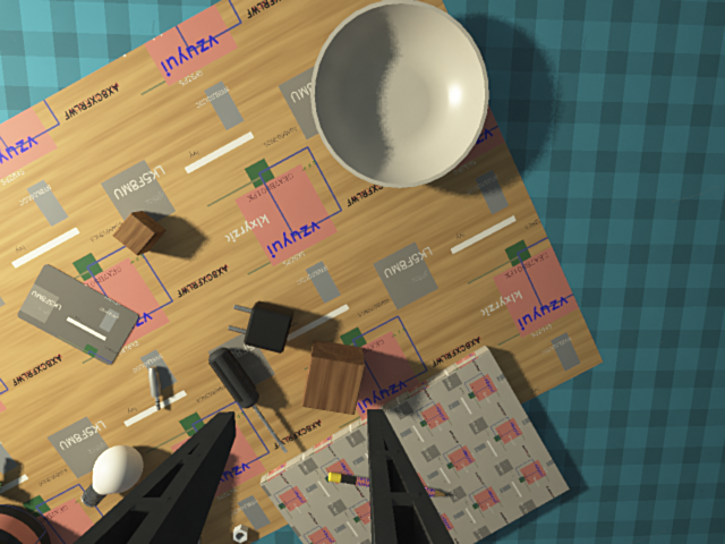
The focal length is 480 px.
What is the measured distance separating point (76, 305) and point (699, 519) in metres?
0.631

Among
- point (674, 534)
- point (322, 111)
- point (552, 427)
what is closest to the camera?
point (322, 111)

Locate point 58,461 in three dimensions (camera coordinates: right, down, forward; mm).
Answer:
(-274, 171, 429)

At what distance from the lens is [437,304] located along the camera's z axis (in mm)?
423

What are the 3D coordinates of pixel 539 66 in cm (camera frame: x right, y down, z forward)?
(14.6, -16.9, 39.1)

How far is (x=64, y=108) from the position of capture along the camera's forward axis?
1.228 ft

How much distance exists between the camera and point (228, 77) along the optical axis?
0.378 m

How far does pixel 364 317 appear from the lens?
42.2cm

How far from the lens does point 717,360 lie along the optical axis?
451mm

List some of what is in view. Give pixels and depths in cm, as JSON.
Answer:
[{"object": "card", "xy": [77, 314], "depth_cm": 40.4}, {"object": "bowl", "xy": [399, 93], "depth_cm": 38.4}, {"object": "plug", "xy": [265, 325], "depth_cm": 39.1}, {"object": "screwdriver", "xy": [238, 384], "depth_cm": 40.6}, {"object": "pencil", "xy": [365, 483], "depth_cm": 43.0}, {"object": "block", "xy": [138, 232], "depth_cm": 37.2}]

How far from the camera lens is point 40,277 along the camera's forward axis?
1.301 ft

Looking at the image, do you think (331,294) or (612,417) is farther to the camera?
(612,417)

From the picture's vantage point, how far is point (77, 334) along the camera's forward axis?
0.408m

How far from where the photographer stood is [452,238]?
413 millimetres

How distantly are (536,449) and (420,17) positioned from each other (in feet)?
1.259

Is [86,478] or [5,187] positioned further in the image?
[86,478]

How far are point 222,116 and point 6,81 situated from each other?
0.542 ft

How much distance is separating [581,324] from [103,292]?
1.385ft
